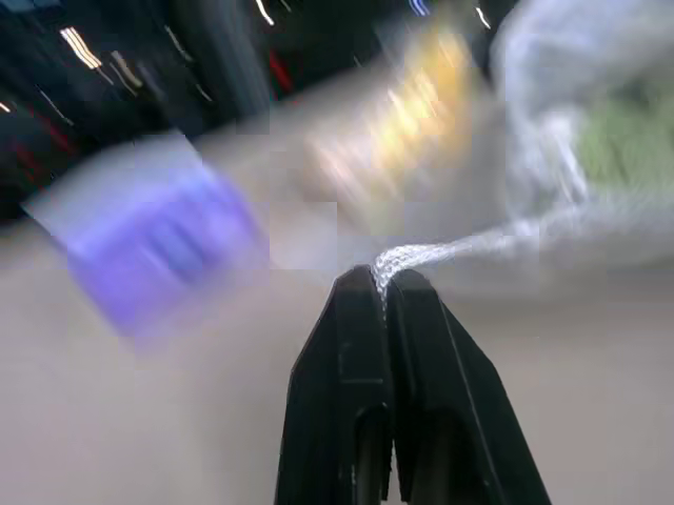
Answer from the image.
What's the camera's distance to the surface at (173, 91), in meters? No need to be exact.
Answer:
Approximately 0.85 m.
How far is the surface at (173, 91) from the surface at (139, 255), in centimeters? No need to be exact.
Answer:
Somewhere around 70 cm.
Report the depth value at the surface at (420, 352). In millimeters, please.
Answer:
About 63 mm.
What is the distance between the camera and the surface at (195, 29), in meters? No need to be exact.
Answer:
0.82 m from the camera.
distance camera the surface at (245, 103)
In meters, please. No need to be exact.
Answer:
Depth: 0.84 m.
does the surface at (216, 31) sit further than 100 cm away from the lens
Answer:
no
